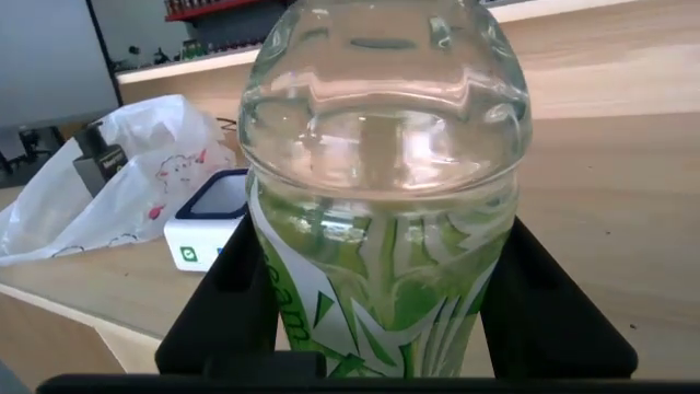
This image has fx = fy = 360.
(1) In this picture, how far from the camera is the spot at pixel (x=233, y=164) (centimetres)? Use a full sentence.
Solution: The spot at pixel (x=233, y=164) lies at roughly 58.4 centimetres from the camera.
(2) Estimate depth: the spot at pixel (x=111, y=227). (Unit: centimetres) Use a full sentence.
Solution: Relative to the camera, the spot at pixel (x=111, y=227) sits at a depth of 44.7 centimetres.
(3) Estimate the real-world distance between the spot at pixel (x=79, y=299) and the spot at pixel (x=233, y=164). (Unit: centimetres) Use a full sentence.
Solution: The real-world distance between the spot at pixel (x=79, y=299) and the spot at pixel (x=233, y=164) is approximately 27.2 centimetres.
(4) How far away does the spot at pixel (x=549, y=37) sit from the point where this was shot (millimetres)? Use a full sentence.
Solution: The spot at pixel (x=549, y=37) lies at roughly 492 millimetres from the camera.
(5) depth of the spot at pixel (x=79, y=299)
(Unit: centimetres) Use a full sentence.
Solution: The spot at pixel (x=79, y=299) sits 41.5 centimetres from the camera.
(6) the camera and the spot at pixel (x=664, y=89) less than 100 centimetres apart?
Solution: yep
